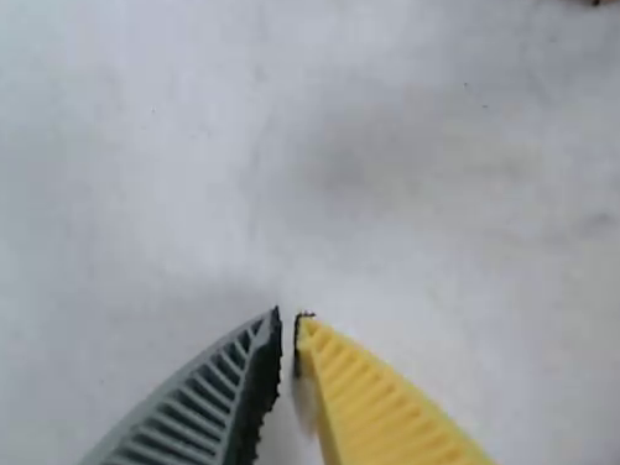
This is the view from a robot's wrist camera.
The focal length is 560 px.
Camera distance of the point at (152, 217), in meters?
About 0.156 meters.

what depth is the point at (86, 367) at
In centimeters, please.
About 14.9 centimeters.

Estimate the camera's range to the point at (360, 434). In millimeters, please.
About 94 millimeters.

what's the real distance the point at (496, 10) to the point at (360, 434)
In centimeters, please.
About 11.9 centimeters.

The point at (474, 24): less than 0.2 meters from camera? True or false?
True.

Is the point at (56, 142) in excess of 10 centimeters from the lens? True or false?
True.

